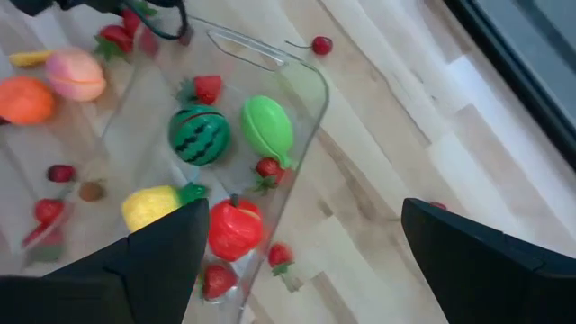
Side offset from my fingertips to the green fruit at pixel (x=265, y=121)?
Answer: 3.3cm left
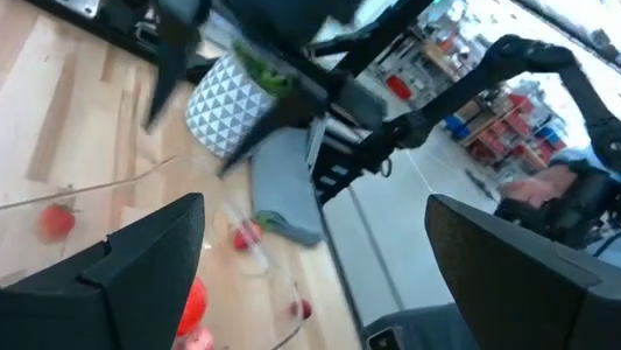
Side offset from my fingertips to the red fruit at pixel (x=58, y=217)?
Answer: 19.5cm left
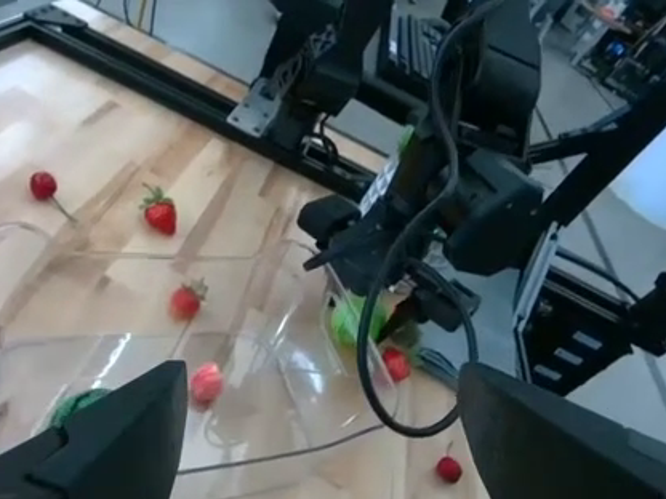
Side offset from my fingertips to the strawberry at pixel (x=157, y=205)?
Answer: 13.1cm left
